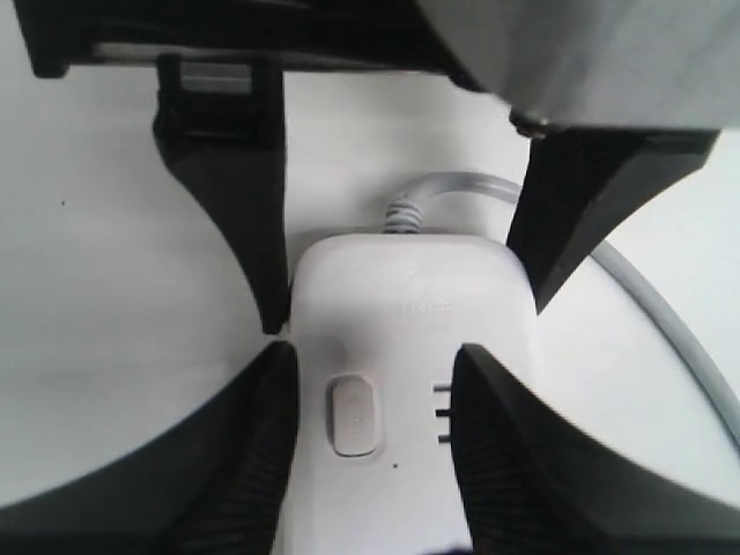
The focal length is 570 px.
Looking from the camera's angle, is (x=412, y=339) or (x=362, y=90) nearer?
(x=412, y=339)

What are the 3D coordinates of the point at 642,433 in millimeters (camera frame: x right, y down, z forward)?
(89, 58, 187)

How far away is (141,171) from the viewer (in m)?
0.187

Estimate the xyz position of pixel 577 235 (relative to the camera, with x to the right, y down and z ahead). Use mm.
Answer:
(54, -5, 148)

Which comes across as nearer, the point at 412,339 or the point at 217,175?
the point at 217,175

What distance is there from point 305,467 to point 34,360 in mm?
85

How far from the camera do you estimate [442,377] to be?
0.493ft

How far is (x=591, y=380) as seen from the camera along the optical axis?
0.621 feet

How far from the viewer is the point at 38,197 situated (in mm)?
178

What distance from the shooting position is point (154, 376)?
0.165 metres

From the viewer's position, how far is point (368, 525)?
0.135 meters

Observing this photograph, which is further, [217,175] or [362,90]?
[362,90]

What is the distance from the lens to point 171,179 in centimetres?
18.8

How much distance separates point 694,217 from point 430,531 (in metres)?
0.157

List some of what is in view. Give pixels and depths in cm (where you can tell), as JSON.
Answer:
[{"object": "end switch", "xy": [353, 416], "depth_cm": 14.3}, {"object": "power strip", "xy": [406, 289], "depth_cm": 15.7}, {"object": "grey cord", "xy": [659, 313]}]

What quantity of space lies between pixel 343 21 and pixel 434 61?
0.060ft

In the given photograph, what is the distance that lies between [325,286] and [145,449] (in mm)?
83

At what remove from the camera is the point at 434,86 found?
22.2 centimetres
